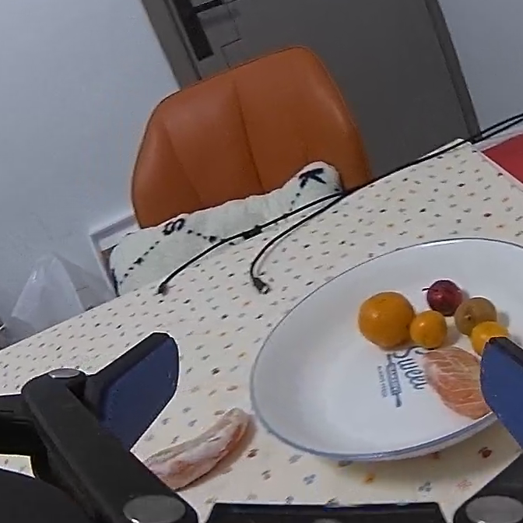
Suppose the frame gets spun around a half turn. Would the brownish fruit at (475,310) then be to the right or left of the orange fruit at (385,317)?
left
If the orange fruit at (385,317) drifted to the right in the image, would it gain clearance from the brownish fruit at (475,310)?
no
